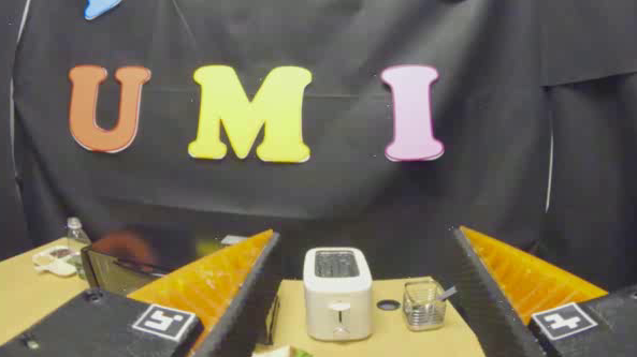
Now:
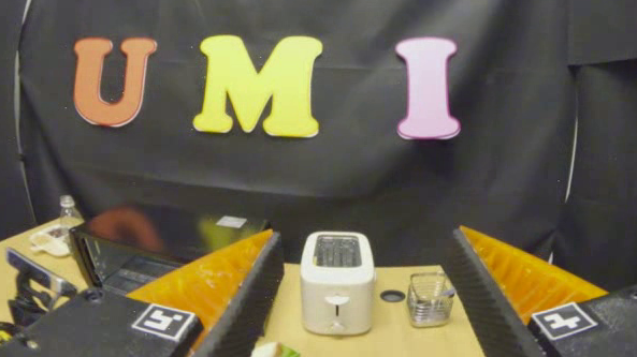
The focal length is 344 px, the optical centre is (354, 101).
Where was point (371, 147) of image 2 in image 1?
[360, 170]
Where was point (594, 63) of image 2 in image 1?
[566, 84]
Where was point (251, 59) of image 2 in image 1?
[244, 88]
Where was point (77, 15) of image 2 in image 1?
[71, 42]
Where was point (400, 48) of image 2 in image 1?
[385, 76]
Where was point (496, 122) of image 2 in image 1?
[477, 142]
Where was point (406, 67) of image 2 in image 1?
[391, 93]
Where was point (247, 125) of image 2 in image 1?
[241, 152]
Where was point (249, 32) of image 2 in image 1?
[241, 62]
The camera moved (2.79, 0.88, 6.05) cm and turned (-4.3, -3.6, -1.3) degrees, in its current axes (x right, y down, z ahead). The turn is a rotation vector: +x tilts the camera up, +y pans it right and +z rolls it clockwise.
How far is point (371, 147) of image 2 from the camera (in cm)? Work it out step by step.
In image 1: (360, 170)
Lens distortion: too large to triangulate
Estimated depth: about 91.9 cm
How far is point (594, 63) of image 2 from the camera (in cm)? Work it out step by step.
In image 1: (566, 84)
Lens distortion: too large to triangulate
Estimated depth: about 76.3 cm
